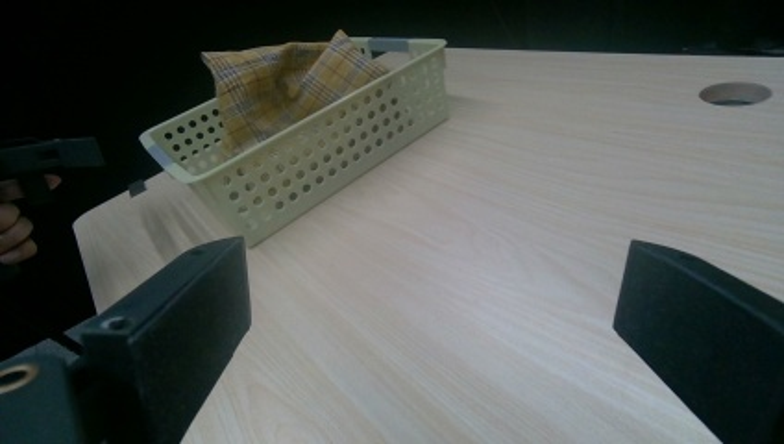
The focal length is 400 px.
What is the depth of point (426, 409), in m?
0.21
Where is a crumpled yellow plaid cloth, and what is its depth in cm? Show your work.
Pixel: (280, 78)
Opposite edges: (218, 105), (384, 74)
Size in pixels = sqrt((384 - 218)^2 + (105 - 74)^2) = 169 px
Real size ≈ 15.2 cm
Depth = focal length * real size / size in pixels = 400 * 15.2 / 169 = 36.0 cm
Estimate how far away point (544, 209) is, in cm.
30.2
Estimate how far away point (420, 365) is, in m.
0.23
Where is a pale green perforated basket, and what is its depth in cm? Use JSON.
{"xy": [306, 176], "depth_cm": 37.0}
